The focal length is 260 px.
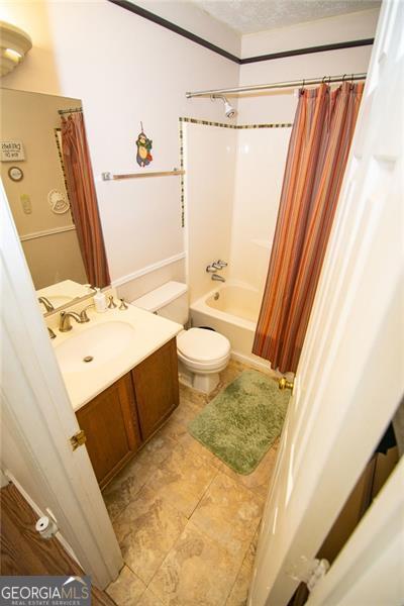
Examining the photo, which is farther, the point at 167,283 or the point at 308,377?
the point at 167,283

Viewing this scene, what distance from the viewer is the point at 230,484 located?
1.56m

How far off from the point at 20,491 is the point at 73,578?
1.65 ft

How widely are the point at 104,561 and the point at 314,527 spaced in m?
1.12

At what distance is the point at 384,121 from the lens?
38cm

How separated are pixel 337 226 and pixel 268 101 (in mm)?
2167

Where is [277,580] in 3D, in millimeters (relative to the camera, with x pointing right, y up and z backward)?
(180, -664, -630)

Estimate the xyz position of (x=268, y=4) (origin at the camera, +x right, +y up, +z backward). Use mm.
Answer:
(422, 1905, -1679)

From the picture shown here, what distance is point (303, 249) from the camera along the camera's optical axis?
1853 millimetres

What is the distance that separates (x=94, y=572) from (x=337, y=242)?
1539mm

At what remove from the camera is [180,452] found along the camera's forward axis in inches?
67.7

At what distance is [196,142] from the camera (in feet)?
6.66

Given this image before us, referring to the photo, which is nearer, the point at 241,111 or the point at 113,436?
the point at 113,436

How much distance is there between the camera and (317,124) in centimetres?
161

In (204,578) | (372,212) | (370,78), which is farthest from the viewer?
(204,578)

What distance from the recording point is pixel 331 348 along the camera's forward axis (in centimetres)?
46

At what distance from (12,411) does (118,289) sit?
122 centimetres

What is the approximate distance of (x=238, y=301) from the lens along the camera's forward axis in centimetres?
304

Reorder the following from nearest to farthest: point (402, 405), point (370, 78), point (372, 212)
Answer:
point (372, 212) → point (402, 405) → point (370, 78)

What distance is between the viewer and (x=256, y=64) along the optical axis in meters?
2.20

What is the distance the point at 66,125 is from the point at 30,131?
0.58 ft

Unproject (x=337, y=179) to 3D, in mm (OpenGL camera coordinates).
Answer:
(842, 767, -1631)

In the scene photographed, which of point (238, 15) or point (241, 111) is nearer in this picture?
point (238, 15)
